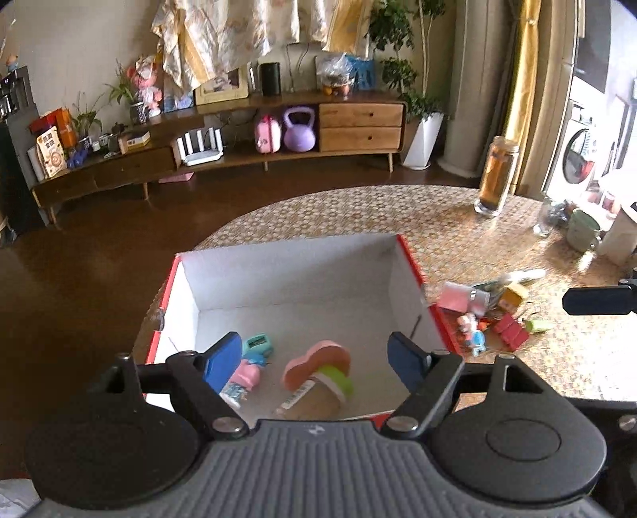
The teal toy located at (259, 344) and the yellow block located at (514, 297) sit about 34.5 centimeters from each other.
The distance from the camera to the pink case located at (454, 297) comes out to 36.9 centimeters.
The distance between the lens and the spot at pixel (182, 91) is 142.9 centimeters.
